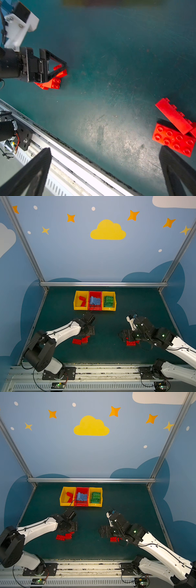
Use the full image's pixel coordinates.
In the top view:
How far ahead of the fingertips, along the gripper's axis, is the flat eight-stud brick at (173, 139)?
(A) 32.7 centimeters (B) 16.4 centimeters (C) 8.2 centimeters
C
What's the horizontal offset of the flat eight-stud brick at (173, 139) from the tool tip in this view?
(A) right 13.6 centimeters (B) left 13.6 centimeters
A
